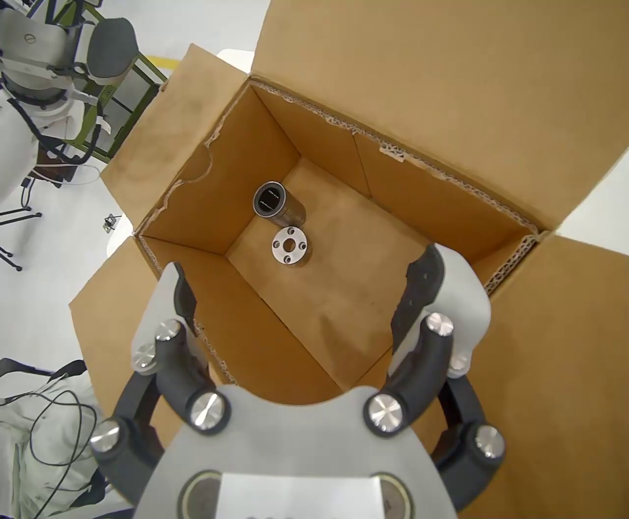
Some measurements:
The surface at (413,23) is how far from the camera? I'd say 5.6 in.
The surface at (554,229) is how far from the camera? I'd say 4.8 in.
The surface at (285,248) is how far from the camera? I'd say 13.5 in.
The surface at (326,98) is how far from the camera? I'd say 7.6 in.
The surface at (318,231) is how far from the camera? I'd say 13.8 in.
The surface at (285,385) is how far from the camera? I'd say 9.1 in.
